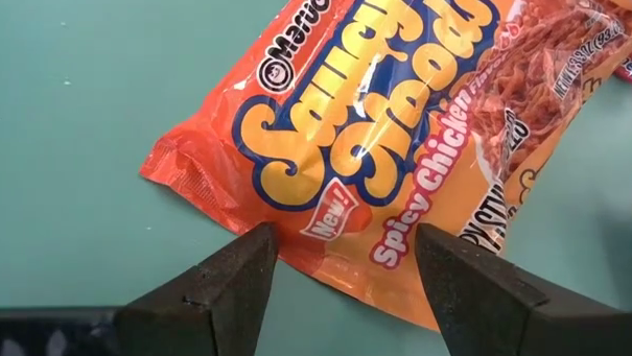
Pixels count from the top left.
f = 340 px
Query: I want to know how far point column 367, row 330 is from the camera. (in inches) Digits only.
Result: 4
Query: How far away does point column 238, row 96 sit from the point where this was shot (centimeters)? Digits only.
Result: 10
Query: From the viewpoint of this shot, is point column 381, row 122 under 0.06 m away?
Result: no
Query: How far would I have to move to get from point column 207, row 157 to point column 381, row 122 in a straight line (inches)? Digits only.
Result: 2
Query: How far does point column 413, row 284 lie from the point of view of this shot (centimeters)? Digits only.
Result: 10
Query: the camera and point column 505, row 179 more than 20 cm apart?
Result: no
